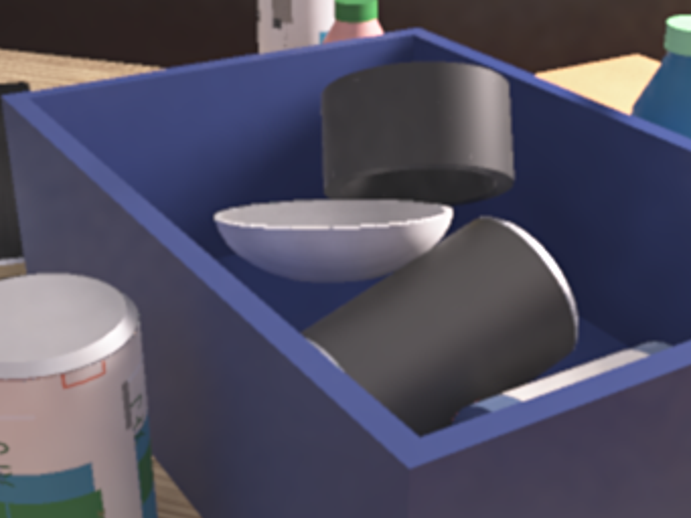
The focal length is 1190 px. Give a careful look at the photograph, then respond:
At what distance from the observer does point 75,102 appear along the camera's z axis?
24.86 inches

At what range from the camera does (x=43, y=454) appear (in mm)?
412

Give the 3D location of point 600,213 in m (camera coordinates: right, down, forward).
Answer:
(0.132, -0.024, 0.614)

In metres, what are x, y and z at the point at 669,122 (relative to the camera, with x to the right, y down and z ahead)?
(0.167, -0.070, 0.611)

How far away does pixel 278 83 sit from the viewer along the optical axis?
0.69 m

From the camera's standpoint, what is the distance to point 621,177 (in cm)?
59.5

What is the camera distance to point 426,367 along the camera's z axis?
47.7 cm

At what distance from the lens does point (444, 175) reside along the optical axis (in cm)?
61.8

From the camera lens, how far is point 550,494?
365 millimetres

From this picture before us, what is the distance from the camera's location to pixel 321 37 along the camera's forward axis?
2.930 ft

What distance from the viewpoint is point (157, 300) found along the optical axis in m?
0.48
